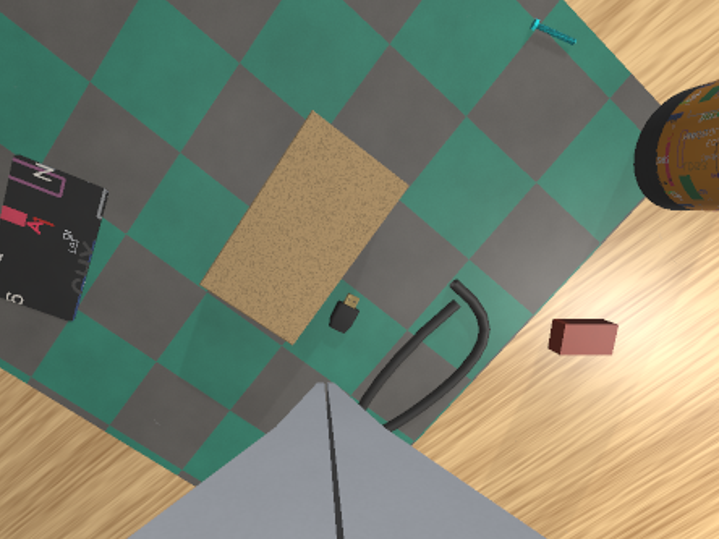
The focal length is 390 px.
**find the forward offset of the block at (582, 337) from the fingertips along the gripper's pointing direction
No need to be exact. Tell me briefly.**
About 4 inches along the axis.

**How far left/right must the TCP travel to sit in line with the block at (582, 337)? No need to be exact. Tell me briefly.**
6 inches to the right.

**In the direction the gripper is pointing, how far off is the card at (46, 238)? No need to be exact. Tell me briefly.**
5 inches from the fingertips.

